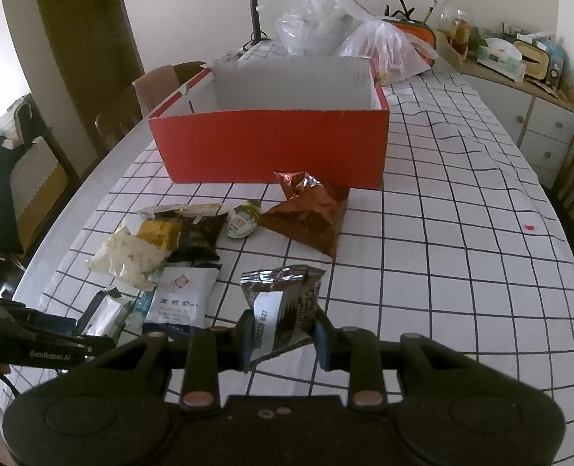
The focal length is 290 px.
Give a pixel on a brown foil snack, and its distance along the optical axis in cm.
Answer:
[287,299], 12.3 cm

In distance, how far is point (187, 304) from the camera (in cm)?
23.6

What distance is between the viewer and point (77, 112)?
165.8 centimetres

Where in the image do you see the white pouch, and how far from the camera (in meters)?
(183, 299), 0.240 meters

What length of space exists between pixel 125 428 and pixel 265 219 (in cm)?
22.9

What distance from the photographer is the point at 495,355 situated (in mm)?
188

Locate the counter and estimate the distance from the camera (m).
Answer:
(445, 256), 0.263 m

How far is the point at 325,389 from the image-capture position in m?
0.196

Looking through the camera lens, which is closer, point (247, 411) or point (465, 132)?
point (247, 411)

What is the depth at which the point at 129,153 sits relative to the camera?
0.478 metres

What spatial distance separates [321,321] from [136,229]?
12.11 inches

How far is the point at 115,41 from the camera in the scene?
6.110ft

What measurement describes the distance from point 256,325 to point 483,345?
0.695 ft

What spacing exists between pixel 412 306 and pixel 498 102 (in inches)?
33.16

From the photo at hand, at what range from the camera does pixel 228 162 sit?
1.115 ft

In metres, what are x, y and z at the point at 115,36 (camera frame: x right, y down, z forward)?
(-1.572, -1.855, 1.842)

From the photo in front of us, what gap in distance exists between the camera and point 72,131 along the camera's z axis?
1645 millimetres

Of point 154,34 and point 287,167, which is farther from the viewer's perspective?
point 154,34

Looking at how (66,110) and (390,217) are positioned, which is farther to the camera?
(66,110)

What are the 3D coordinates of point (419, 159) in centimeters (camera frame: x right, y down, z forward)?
(19.0, -10.7, 37.2)
